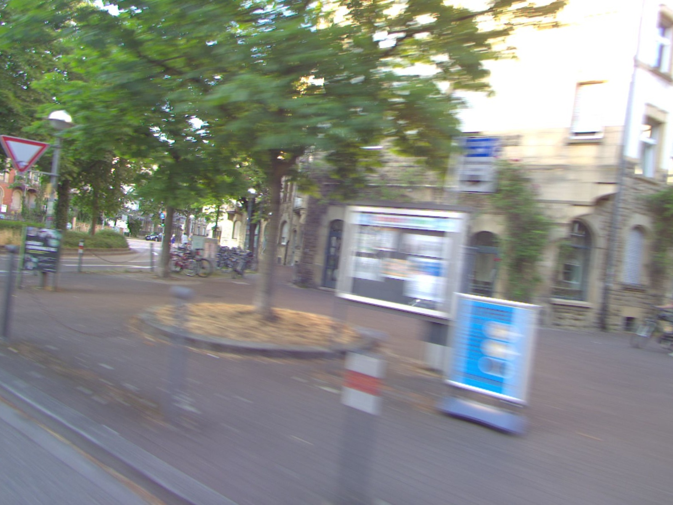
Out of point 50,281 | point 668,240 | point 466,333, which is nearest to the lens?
point 466,333

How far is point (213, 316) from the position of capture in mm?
6861

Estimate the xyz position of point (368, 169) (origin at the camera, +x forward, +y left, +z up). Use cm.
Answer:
(872, -67, 167)

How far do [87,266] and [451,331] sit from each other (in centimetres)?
1521

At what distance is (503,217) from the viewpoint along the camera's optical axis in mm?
12941

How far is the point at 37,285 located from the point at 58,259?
1.34 meters

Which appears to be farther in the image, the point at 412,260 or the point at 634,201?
the point at 634,201

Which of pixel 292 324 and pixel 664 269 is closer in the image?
pixel 292 324

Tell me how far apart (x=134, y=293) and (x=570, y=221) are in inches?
470

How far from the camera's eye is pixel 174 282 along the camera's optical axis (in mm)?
12819

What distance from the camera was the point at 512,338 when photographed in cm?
398

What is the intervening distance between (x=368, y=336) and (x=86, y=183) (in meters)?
21.8

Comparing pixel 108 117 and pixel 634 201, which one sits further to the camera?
pixel 634 201

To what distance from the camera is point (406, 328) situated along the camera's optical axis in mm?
9377

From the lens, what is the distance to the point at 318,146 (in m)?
3.98

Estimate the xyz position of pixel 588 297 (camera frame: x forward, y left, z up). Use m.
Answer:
(13.54, -8.38, -1.45)

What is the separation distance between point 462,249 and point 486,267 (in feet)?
47.7

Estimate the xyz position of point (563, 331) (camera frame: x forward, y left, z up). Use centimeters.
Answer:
(1247, -696, -233)

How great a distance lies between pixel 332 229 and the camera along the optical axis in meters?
16.9

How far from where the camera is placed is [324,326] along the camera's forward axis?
25.1 ft

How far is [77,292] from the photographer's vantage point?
29.8 ft

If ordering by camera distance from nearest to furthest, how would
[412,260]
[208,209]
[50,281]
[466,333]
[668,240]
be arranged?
[466,333], [412,260], [50,281], [668,240], [208,209]

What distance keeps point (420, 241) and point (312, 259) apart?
12234 mm
